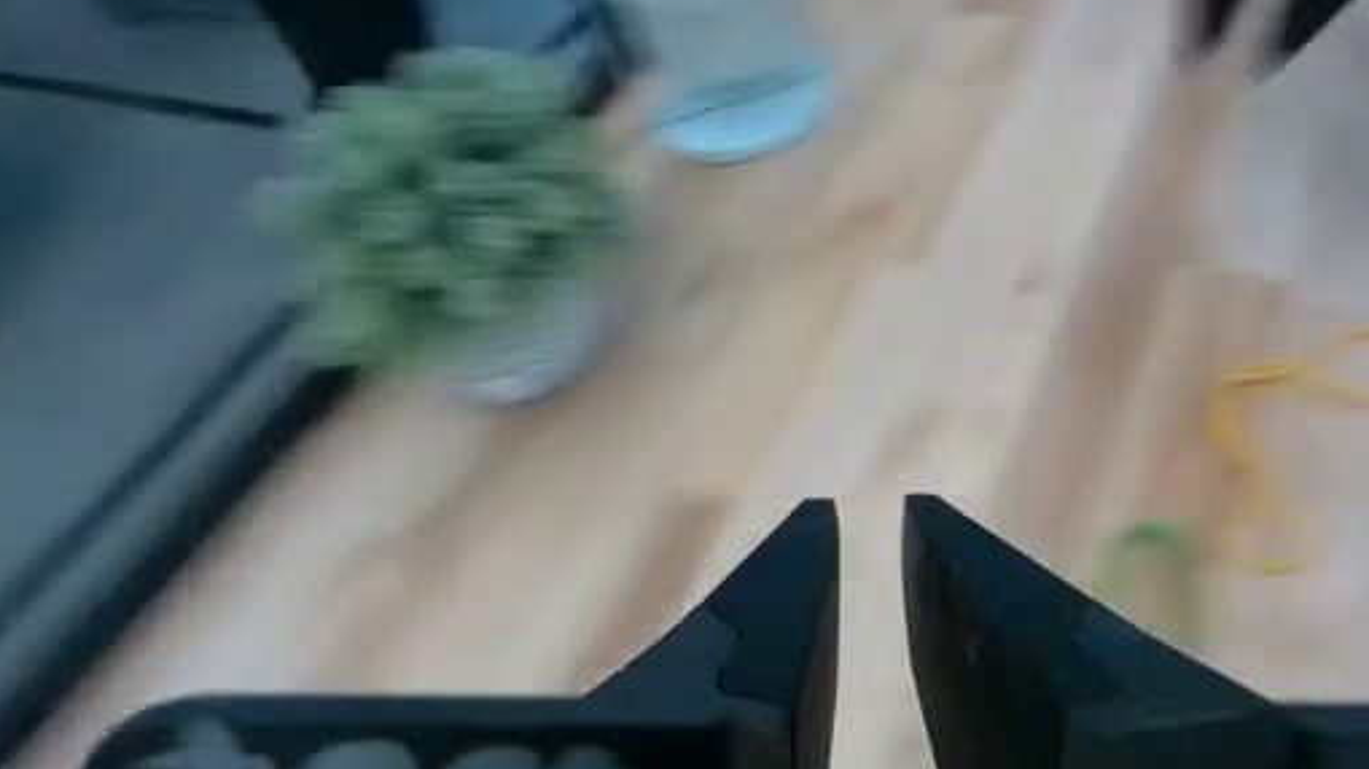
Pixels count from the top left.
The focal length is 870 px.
Q: Quick check: the spiky green plant ball near <447, 205> wider than 8 cm?
A: Yep.
Q: how far away is the spiky green plant ball near <447, 205> from the camera in this shot
A: Approximately 32.6 cm.
